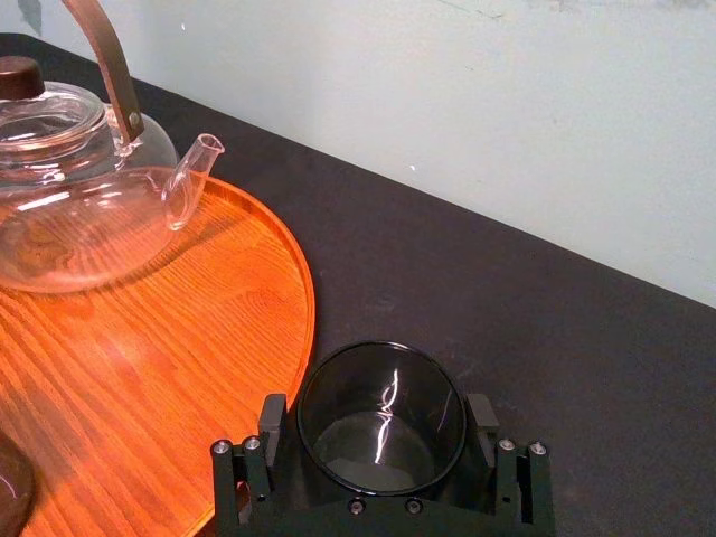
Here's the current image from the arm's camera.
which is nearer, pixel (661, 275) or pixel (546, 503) pixel (546, 503)
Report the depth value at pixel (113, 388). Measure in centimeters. 23.0 centimeters
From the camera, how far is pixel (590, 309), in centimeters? 29.4 centimeters
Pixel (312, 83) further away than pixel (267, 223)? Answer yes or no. yes
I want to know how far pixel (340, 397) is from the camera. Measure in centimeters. 19.6 centimeters
